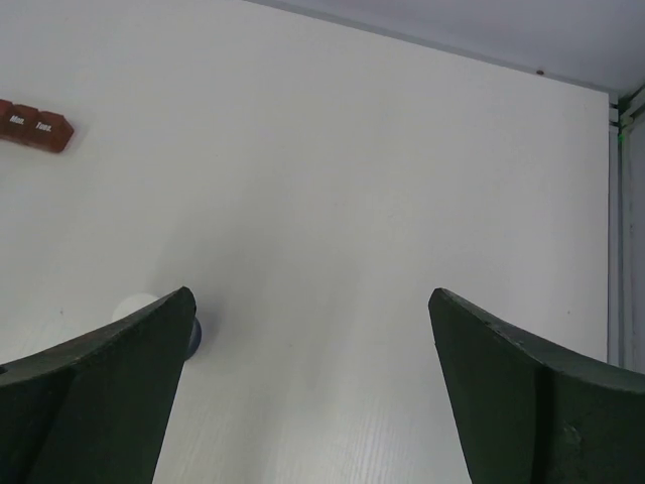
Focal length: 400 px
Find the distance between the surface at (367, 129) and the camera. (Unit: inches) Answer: 17.7 in
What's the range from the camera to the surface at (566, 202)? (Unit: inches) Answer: 17.0 in
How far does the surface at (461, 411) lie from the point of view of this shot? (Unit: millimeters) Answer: 119 mm
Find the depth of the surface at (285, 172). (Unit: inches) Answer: 16.6 in
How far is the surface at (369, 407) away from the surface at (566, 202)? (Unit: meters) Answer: 0.310 m
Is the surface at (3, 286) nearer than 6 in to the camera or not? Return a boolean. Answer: false
